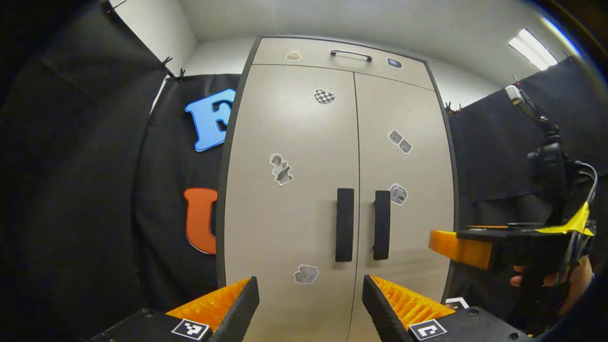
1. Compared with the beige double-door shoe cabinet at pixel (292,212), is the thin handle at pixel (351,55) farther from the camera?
Yes
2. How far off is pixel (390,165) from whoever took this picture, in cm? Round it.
38
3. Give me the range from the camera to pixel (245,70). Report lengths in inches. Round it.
16
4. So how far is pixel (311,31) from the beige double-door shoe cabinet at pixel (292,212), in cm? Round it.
211
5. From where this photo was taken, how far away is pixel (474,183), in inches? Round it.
36
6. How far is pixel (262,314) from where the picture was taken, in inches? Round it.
11
